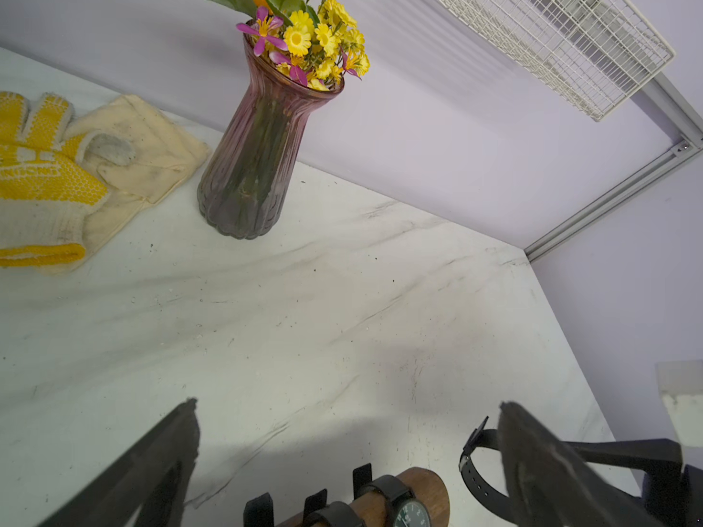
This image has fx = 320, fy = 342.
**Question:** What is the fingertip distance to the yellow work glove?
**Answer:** The gap is 38.4 centimeters.

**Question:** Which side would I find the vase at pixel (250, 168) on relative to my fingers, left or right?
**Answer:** Going by the photo, left.

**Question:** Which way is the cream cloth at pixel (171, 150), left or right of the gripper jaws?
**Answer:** left

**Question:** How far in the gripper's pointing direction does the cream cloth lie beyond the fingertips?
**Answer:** About 36.1 centimeters.

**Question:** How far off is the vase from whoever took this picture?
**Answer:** The vase sits about 34.7 centimeters away.

